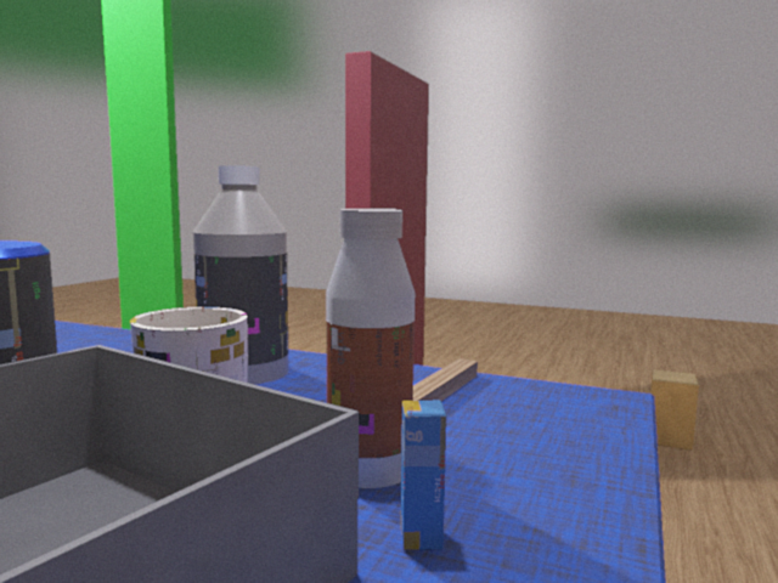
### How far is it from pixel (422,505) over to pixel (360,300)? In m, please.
0.09

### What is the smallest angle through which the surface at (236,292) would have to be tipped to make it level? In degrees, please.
90

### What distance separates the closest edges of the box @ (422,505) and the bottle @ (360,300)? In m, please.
0.04

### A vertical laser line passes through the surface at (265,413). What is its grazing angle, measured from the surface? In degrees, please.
0

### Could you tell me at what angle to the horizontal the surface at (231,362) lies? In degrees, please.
89

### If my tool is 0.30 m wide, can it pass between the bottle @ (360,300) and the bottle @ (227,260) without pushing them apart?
No

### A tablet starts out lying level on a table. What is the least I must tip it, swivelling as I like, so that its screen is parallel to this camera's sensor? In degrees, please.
81

